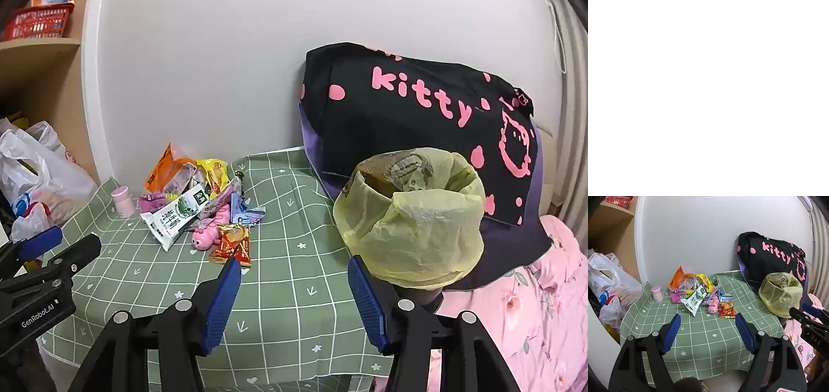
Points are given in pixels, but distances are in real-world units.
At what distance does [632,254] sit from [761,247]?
71.4 cm

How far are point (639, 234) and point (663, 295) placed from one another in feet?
1.235

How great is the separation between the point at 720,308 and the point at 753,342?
1.026 feet

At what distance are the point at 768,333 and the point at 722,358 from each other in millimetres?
192

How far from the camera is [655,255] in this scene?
0.424 m

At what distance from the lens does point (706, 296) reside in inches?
16.16

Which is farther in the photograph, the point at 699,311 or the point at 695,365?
the point at 699,311

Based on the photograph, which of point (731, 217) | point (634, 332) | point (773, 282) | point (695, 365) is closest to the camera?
point (695, 365)

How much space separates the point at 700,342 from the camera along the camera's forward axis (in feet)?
0.815

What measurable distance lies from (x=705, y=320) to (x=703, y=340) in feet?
0.284

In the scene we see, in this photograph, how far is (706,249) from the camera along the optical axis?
1.551 ft

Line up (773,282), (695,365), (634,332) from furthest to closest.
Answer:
(773,282) > (634,332) > (695,365)

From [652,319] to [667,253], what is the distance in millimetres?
339

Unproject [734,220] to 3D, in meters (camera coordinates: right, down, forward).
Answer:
(0.164, -0.428, 0.409)

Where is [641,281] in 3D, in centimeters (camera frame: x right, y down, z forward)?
(-36.4, -6.4, 41.6)

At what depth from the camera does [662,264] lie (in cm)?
45.6

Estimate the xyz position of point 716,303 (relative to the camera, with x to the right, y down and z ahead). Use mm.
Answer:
(37, 45, 375)

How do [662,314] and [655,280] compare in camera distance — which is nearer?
[662,314]

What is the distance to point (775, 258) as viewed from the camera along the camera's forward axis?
0.433 meters

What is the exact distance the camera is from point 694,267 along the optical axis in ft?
1.658

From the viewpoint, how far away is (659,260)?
442 millimetres

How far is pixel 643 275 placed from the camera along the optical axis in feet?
1.408
